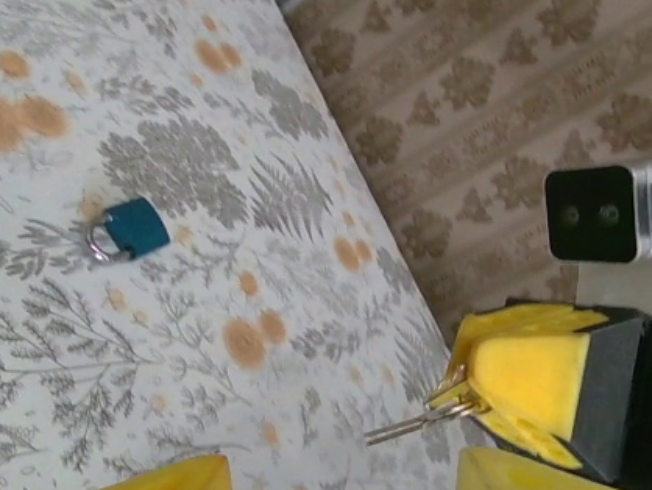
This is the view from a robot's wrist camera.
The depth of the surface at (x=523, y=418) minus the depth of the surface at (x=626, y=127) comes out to -48 centimeters.
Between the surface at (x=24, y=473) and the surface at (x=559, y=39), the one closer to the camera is the surface at (x=24, y=473).
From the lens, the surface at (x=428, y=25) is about 77 centimeters away.
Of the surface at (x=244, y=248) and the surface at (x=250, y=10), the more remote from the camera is the surface at (x=250, y=10).
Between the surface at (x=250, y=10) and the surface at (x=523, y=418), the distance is 66 centimeters.
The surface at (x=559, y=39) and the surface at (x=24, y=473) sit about 68 centimeters from each other.
